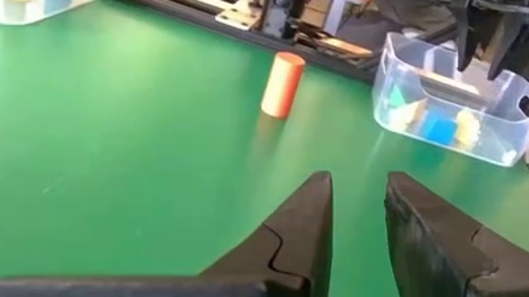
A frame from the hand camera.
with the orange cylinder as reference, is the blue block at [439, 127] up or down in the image down
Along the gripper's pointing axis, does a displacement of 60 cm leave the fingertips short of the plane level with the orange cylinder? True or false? false
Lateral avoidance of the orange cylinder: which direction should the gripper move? right
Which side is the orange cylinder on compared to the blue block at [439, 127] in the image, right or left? left
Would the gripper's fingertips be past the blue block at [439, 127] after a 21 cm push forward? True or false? false
